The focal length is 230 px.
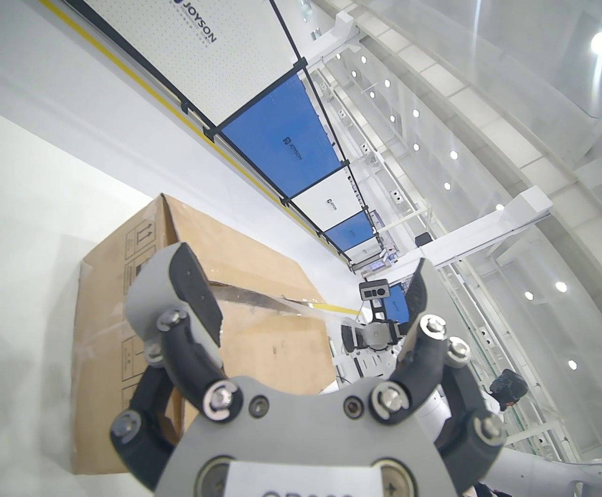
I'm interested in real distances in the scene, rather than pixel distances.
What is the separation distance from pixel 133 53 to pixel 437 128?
6.11 meters

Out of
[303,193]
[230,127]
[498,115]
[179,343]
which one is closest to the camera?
[179,343]

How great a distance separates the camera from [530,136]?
12.820ft

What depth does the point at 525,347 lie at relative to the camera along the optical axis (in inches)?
194.79

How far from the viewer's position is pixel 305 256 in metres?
3.28

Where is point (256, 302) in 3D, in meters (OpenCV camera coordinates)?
(-0.058, 0.063, 0.259)

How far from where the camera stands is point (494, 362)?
5.42 m

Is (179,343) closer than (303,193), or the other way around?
(179,343)

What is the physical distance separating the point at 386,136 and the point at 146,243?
758.8 centimetres

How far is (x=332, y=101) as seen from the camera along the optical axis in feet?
20.92

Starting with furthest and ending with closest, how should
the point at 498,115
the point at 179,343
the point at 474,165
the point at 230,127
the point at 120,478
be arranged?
1. the point at 474,165
2. the point at 498,115
3. the point at 230,127
4. the point at 120,478
5. the point at 179,343

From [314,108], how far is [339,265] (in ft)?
11.30

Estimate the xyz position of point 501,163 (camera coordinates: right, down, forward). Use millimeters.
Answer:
(4013, -1755, 4410)

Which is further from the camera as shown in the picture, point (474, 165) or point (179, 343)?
point (474, 165)

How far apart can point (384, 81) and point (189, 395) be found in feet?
25.99

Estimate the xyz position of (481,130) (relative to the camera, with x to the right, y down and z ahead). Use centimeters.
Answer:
(354.8, -240.5, 436.1)

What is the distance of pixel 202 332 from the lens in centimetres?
7.8

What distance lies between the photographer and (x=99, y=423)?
0.17 m

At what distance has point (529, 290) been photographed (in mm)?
4984

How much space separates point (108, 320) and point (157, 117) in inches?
77.81

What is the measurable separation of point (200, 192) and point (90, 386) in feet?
5.67

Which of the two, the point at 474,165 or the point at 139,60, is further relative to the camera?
the point at 474,165

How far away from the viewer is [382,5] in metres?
5.22
